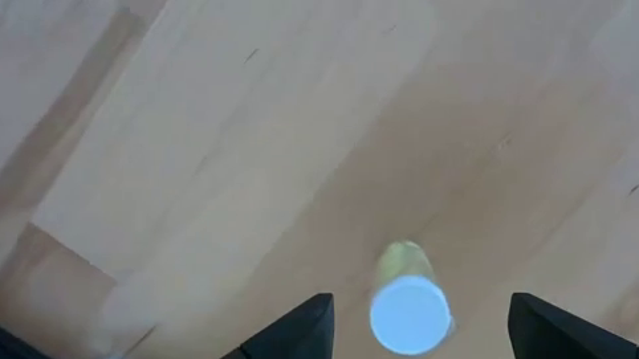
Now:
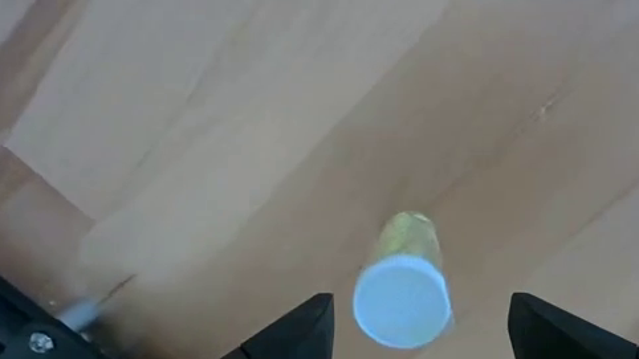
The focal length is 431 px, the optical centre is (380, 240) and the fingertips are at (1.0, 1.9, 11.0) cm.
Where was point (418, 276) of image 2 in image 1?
[422, 291]
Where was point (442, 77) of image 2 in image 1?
[415, 128]
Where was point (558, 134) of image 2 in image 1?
[515, 163]
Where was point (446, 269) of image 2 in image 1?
[440, 283]
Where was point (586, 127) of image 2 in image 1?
[537, 156]
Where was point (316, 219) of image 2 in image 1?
[320, 257]
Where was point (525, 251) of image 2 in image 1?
[504, 259]
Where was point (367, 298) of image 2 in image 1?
[382, 315]
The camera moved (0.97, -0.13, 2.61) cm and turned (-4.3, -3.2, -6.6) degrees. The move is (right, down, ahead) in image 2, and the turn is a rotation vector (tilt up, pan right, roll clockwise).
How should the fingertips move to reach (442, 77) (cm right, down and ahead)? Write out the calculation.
Match in image 1: (415, 128)
Lens distortion: small
Without the rotation = (415, 128) rotated by (4.3, 3.2, 6.6) degrees = (455, 98)
Shift in y = 98 − 77 = 21 px
Pixels from centre = 98 − 240 = -142 px
Depth = (focal length × move down − pixels from centre × move ahead) ÷ shift = (431 × (-0.13) − (-142) × 2.61) ÷ 21 = (-56.03 − (-370.62)) ÷ 21 = 314.59 ÷ 21 = 15.0 cm
Right of the camera = (x − centre x) × depth ÷ focal length = (442 − 380) × 15.0 ÷ 431 = 2.2 cm
Down from the camera = (y − centre y) × depth ÷ focal length = (77 − 240) × 15.0 ÷ 431 = -5.7 cm
From the fingertips = (right, down, depth) − fingertips = (2.2, -5.7, 15.0) − (1.0, 1.9, 11.0) = (1.2, -7.6, 4.0) cm
Would the fingertips close on that exact spot? no
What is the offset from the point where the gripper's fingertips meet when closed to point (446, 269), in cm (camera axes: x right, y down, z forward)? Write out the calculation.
Match in image 1: (440, 283)
Lens distortion: small, but the point shifts too little to triangulate reliably
Depth ≈ 18.0 cm
Right of the camera = (x − centre x) × depth ÷ focal length = (446 − 380) × 18.0 ÷ 431 = 2.8 cm
Down from the camera = (y − centre y) × depth ÷ focal length = (269 − 240) × 18.0 ÷ 431 = 1.2 cm
From the fingertips = (right, down, depth) − fingertips = (2.8, 1.2, 18.0) − (1.0, 1.9, 11.0) = (1.8, -0.7, 7.0) cm
Would the fingertips close on that exact spot? no
